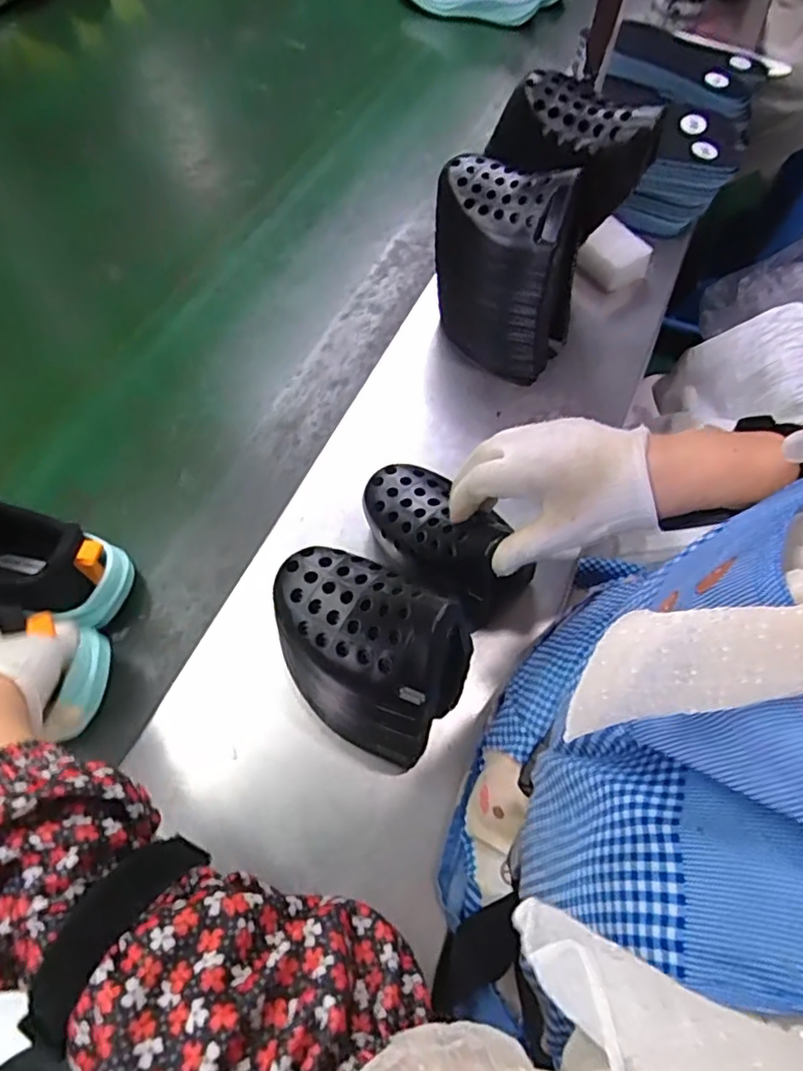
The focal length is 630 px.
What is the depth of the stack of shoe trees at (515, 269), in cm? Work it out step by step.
Edge pixels: (514, 168), (486, 371)
True size: about 18.3 cm
Apparent size = sqrt((514 - 486)^2 + (371 - 168)^2) = 205 px
Distance = focal length * true size / apparent size = 630 * 18.3 / 205 = 56.2 cm
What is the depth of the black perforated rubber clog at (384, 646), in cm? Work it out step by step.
Edge pixels: (273, 595), (462, 691)
True size: about 13.9 cm
Apparent size = sqrt((462 - 273)^2 + (691 - 595)^2) = 212 px
Distance = focal length * true size / apparent size = 630 * 13.9 / 212 = 41.3 cm
